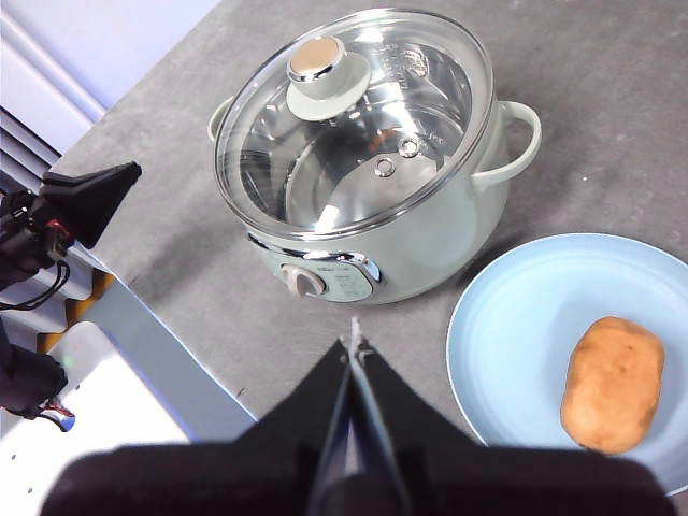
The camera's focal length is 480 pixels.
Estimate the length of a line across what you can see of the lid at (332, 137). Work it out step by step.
Real size ~ 22.9 cm
Edges: (230, 206), (477, 41)
Size in pixels = sqrt((477 - 230)**2 + (206 - 41)**2) = 297 px
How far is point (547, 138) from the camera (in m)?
0.48
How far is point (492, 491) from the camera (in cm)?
5.3
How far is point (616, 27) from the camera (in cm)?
51.7
